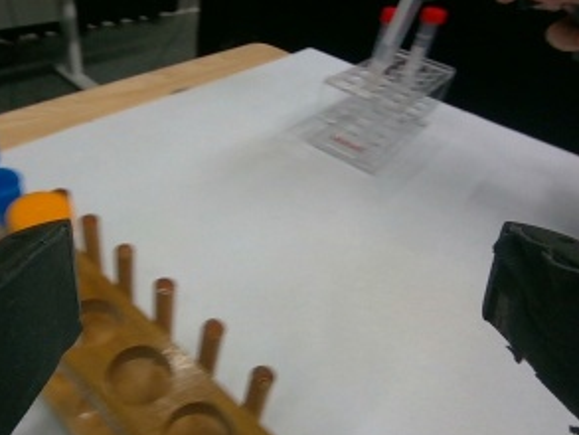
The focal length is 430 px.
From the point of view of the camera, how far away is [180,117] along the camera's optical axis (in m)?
0.453

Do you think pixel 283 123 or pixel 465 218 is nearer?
pixel 465 218

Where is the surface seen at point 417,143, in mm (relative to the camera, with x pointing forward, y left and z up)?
(511, -145, 85)

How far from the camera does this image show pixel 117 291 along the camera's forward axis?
0.168m

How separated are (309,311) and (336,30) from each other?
1088 mm

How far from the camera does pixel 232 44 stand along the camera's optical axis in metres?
1.575

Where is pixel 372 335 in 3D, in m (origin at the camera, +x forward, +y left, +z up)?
(0.288, -0.054, -0.077)

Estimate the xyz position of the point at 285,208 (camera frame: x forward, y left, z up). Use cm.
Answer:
(37.2, 0.4, 0.8)

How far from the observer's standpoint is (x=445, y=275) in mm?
347

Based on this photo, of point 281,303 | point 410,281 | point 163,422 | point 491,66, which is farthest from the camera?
point 491,66

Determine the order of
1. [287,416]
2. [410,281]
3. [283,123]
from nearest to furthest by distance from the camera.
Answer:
1. [287,416]
2. [410,281]
3. [283,123]

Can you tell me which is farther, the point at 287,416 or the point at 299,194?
the point at 299,194

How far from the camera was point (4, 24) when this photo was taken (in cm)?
144.3

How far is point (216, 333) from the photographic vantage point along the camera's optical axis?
179 millimetres

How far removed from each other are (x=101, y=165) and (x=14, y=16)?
153.2 cm

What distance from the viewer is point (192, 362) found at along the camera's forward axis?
15.2cm

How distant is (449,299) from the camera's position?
328mm

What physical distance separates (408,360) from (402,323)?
0.095 ft

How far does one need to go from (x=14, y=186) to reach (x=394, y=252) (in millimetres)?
280

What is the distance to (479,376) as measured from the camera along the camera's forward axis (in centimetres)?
28.0

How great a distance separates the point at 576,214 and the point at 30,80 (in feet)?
6.239

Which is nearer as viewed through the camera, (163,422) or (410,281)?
(163,422)

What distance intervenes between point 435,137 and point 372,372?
13.66 inches
